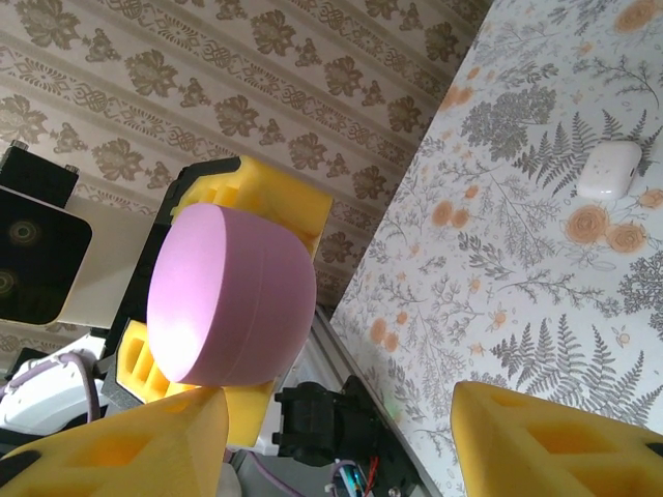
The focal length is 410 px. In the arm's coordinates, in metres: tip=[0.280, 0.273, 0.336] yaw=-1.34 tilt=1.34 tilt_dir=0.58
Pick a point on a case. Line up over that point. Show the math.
Case: pixel (230, 295)
Where the gripper would land: (339, 402)
Error right in the image ≈ 0.012 m (as if seen from straight overhead; perspective puts the point's pixel left of the landing spot)
Error up in the image ≈ 0.009 m
Image right, in the arm's axes = (cos(yaw), sin(yaw)) = (cos(-1.34), sin(-1.34)) = (0.229, -0.973)
Image up, in the arm's axes = (-sin(yaw), cos(yaw)) = (0.973, 0.229)
Move = error right * image right + error up * image up = 0.012 * (0.229, -0.973) + 0.009 * (0.973, 0.229) = (0.012, -0.010) m
Goal = tip + move = (0.280, 0.273) + (0.012, -0.010) = (0.292, 0.263) m
Distance to move = sqrt(0.012^2 + (-0.010)^2) = 0.016 m
Lined up already (within 0.02 m)? 0.016 < 0.02, so yes
